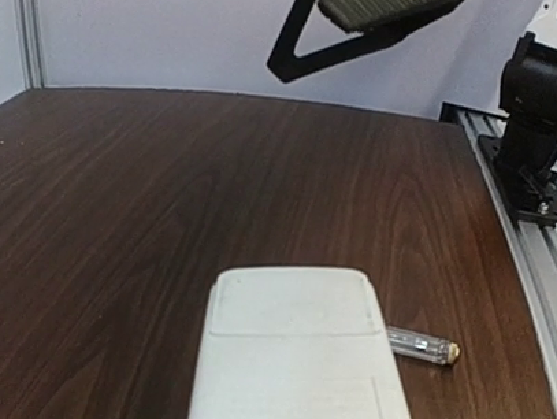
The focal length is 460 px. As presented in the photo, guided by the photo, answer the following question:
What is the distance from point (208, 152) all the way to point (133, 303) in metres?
0.229

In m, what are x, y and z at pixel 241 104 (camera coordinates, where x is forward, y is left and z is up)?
(0.617, 0.050, 0.143)

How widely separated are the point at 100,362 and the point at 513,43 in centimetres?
65.2

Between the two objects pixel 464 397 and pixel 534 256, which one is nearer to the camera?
pixel 464 397

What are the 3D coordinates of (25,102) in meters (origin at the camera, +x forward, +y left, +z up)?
(0.647, 0.399, 0.179)

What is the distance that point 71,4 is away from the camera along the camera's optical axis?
2.237ft

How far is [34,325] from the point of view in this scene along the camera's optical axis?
260 mm

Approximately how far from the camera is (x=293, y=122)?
56.4 cm

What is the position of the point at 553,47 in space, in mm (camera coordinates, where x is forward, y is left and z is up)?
(376, -261, 166)

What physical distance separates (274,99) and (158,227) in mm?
341

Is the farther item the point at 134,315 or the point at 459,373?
the point at 134,315

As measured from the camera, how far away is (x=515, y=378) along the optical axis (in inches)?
9.33

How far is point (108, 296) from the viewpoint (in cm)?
28.7

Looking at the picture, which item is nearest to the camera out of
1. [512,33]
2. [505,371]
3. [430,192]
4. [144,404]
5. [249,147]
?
[144,404]

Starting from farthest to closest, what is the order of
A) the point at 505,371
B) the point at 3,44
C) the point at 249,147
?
the point at 3,44 > the point at 249,147 > the point at 505,371

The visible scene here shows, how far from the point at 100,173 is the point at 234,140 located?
0.151 metres

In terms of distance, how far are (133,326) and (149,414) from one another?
0.066 m

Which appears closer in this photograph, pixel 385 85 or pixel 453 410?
pixel 453 410

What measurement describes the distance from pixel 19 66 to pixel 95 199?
0.511m

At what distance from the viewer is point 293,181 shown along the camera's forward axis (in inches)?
16.94

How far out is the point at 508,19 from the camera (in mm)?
572

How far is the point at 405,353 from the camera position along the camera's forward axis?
0.252m

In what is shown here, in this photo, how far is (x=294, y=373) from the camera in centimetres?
10.9
